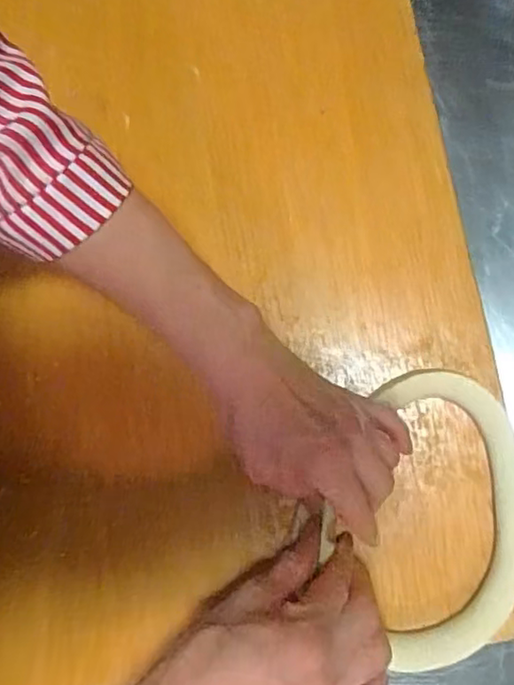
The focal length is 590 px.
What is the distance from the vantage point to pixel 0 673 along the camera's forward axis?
0.437m

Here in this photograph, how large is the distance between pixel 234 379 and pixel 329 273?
135 millimetres

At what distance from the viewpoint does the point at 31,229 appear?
11.92 inches

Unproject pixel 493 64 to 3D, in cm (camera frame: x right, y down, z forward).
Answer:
(19.7, -23.2, 44.2)

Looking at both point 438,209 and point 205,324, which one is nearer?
point 205,324

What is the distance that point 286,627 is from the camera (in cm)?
33.2

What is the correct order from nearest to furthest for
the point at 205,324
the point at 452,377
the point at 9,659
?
the point at 205,324 < the point at 452,377 < the point at 9,659

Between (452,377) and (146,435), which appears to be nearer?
(452,377)

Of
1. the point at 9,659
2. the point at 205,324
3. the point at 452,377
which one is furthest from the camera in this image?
the point at 9,659

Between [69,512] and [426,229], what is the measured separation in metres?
0.320

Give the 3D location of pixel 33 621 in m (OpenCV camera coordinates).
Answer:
(-0.139, 0.174, 0.443)

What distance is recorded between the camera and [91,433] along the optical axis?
17.79 inches

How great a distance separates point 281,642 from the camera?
327mm

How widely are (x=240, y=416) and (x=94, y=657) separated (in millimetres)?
194

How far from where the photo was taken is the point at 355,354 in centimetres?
43.2

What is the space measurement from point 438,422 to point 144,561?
21.8 centimetres

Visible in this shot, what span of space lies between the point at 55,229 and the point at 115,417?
0.183 metres

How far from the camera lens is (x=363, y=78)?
445 millimetres

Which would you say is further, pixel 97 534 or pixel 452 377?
pixel 97 534

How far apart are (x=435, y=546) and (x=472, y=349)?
13.4 cm

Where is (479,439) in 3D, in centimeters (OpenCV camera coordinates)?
(15.4, 6.5, 40.5)

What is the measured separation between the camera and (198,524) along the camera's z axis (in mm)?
438

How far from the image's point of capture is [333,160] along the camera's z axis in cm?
45.0
